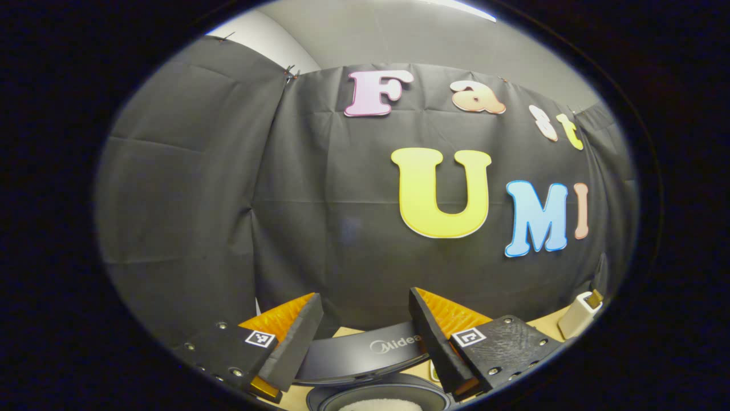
Estimate depth: the spot at <260, 189>. Reply in plain English. Answer: I'd say 62.4 cm.
Could you estimate how far the spot at <295, 209> is from the camera? Reply in plain English. Answer: The camera is 60.2 cm from the spot at <295, 209>.
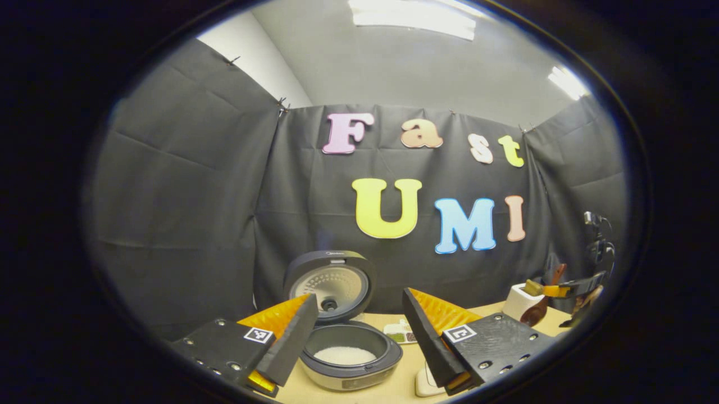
Estimate depth: the spot at <359, 236>. Reply in plain English. Answer: I'd say 82.8 cm.
Could you estimate how far the spot at <278, 81> is from the camera? Reply in plain English. Answer: The camera is 151.6 cm from the spot at <278, 81>.
